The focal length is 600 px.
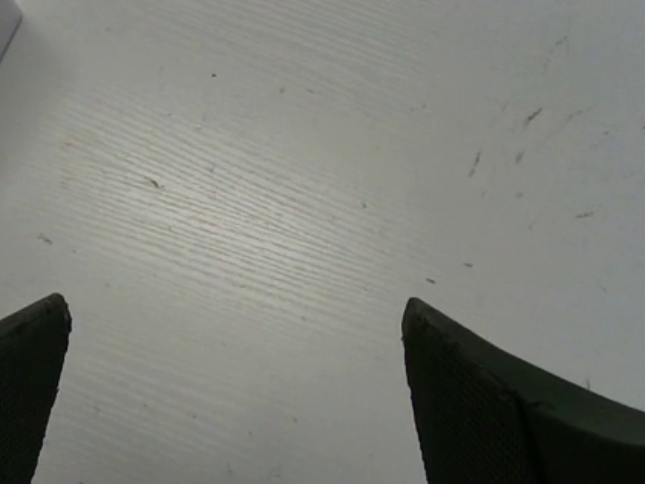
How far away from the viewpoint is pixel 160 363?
0.289 m

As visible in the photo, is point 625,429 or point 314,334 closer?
point 625,429

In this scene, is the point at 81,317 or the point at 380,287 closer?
the point at 81,317

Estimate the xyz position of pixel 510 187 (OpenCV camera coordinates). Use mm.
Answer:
(100, -29, 332)

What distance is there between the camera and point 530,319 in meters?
0.320

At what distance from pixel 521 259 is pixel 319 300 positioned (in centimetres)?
10.9

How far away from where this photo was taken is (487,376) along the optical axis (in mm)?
99

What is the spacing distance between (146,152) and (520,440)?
26.2 cm

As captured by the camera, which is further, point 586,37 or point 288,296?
point 586,37

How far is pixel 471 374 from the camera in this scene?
10.5 cm

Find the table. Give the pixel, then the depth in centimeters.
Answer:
(382, 98), 33.1 centimeters

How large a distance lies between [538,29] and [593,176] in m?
0.089

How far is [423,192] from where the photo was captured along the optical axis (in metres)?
0.325

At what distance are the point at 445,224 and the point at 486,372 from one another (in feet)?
0.746

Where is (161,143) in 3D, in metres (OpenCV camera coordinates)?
(-0.085, -0.052, 0.309)

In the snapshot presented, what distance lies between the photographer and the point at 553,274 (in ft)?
1.072

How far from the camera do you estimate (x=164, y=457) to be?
0.281m

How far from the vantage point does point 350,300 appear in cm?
30.8
